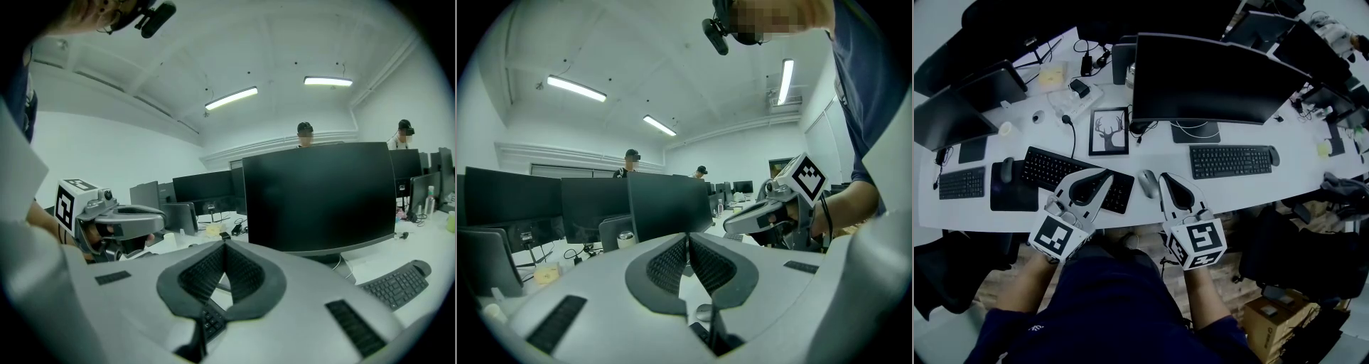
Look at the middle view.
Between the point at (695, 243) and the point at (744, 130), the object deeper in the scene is the point at (744, 130).
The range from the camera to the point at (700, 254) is 3 in.
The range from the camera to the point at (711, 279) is 3 in.
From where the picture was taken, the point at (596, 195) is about 20 in away.
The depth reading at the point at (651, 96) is 90 in.
